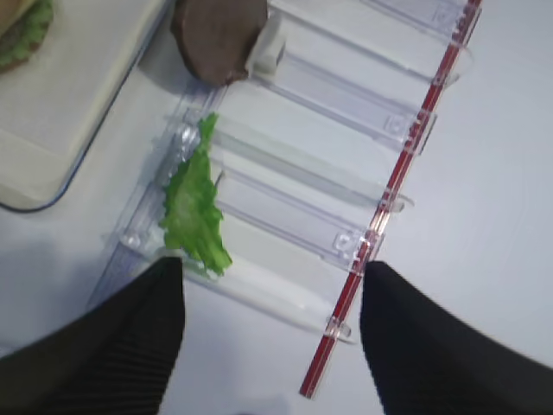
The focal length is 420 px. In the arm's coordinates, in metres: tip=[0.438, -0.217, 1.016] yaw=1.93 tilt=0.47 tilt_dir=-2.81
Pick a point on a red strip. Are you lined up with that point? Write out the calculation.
Red strip: pixel (465, 26)
Where the gripper would land: (271, 249)
Error right in the picture ≈ 0.164 m
Error up in the picture ≈ 0.190 m
Picture right, in the arm's axes = (cos(yaw), sin(yaw)) = (cos(1.93), sin(1.93)) = (-0.352, 0.936)
Picture up, in the arm's axes = (-sin(yaw), cos(yaw)) = (-0.936, -0.352)
Move = error right * picture right + error up * picture up = 0.164 * (-0.352, 0.936) + 0.190 * (-0.936, -0.352) = (-0.236, 0.087) m
New position = tip + move = (0.438, -0.217) + (-0.236, 0.087) = (0.202, -0.130) m
Distance to move = sqrt((-0.236)^2 + 0.087^2) = 0.252 m
Lined up (within 0.02 m)? 0.252 >= 0.02, so no
